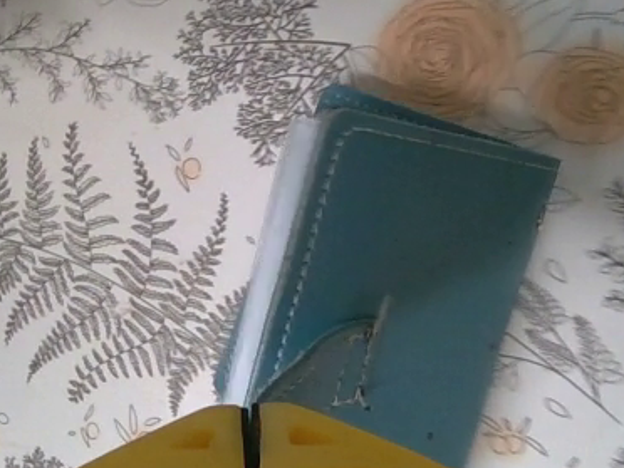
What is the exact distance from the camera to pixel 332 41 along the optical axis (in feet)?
0.68

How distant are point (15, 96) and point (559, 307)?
0.21 m

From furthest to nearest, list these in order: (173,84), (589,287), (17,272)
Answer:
(17,272)
(173,84)
(589,287)

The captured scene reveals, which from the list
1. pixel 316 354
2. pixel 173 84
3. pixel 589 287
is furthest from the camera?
pixel 173 84

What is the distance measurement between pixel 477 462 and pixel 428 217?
85 millimetres

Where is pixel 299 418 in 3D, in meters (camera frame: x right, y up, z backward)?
(-0.002, -0.023, -0.086)

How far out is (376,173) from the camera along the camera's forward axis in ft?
0.44

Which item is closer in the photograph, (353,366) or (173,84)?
(353,366)

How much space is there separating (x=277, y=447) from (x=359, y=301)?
0.219ft

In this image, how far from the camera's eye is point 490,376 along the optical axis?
185 millimetres

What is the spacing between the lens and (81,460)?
24.2 centimetres

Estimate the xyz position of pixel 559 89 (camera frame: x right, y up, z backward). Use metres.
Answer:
(0.068, 0.040, -0.186)

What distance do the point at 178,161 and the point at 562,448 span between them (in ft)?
0.48

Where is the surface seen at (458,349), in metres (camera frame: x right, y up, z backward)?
(0.036, -0.029, -0.171)

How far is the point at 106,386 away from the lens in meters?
0.24

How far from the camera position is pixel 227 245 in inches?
8.70

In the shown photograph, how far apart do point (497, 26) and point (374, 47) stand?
0.04 meters

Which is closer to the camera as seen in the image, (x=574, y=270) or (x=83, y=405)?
(x=574, y=270)

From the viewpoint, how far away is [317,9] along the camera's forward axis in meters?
0.21

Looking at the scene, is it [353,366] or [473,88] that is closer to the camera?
[353,366]

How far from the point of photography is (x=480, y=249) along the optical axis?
16.5 cm

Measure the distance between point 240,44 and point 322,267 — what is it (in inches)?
4.53

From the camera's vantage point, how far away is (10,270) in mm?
254
